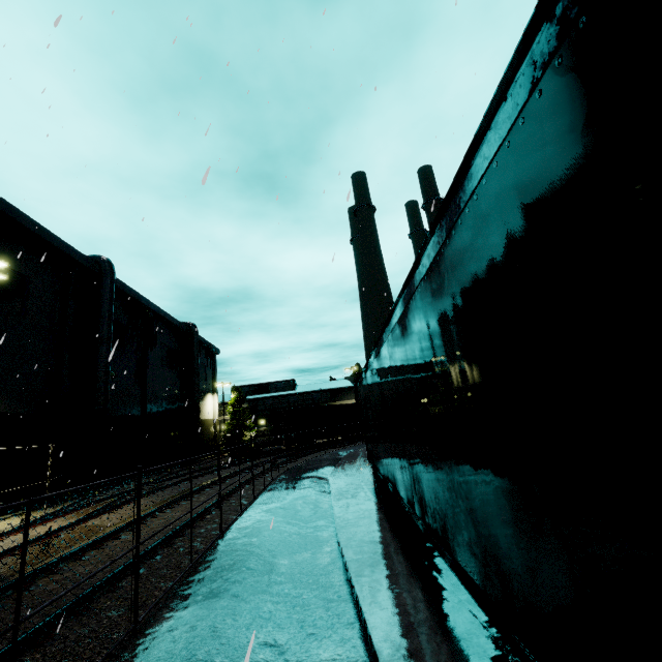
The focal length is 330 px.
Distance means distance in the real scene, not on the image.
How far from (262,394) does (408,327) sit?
55108 millimetres

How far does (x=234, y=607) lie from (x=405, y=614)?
9.21ft

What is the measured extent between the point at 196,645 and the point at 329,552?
3.86m

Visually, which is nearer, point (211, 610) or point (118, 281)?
point (211, 610)

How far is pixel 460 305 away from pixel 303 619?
5.58 metres

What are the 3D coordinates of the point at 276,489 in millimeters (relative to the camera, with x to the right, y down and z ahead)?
(-2369, 6925, 14438)

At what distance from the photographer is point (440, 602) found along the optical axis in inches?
167

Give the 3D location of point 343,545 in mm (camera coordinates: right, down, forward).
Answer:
(258, 4276, 6594)

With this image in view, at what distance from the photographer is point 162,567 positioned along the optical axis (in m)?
6.70

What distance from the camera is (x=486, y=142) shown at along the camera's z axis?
1644 millimetres

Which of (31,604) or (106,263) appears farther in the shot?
(106,263)

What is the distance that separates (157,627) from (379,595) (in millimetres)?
3243

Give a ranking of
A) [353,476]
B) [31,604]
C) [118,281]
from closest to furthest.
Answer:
[31,604] < [353,476] < [118,281]

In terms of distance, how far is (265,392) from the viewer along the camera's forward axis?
56375 millimetres

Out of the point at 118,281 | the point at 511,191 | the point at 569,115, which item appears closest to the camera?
the point at 569,115

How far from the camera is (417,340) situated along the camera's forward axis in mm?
3418

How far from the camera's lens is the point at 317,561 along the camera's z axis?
7191mm

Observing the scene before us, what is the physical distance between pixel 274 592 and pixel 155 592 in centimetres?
205

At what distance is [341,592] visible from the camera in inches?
227

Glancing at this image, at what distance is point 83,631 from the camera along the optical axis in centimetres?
464

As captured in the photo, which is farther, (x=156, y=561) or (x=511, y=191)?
(x=156, y=561)

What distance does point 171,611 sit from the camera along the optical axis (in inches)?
204

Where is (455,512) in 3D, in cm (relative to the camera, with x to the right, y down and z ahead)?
(108, 158, 288)
